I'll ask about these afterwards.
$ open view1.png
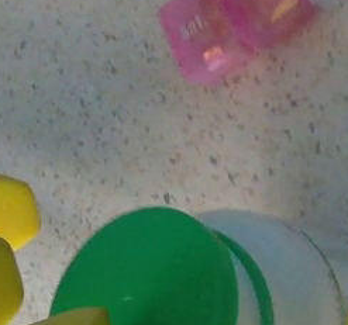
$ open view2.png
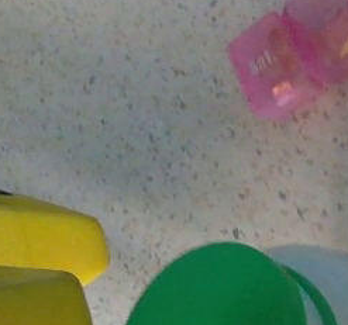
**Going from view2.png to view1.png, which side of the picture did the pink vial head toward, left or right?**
left

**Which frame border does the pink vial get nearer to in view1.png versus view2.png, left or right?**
left

